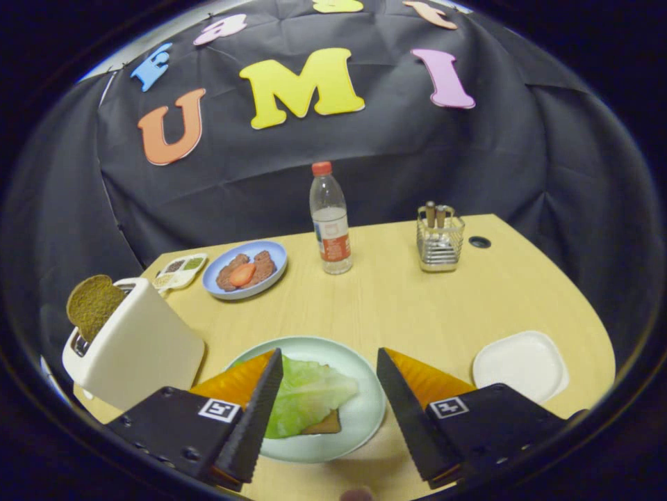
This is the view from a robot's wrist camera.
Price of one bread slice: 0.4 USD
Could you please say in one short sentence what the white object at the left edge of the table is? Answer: It is a toaster with a slice of bread in it.
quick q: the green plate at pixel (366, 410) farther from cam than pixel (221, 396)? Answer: yep
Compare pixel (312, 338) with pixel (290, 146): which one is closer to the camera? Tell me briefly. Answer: Going with pixel (312, 338).
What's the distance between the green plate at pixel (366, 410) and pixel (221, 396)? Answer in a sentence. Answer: That's roughly 0.182 m.
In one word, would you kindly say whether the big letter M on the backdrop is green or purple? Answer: Yellow
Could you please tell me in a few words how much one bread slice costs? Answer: 0.4 USD
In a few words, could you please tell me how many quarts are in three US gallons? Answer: 12 quarts
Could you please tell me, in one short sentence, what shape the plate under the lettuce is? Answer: The plate under the lettuce is round.
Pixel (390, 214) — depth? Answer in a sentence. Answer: Its depth is about 0.739 m.
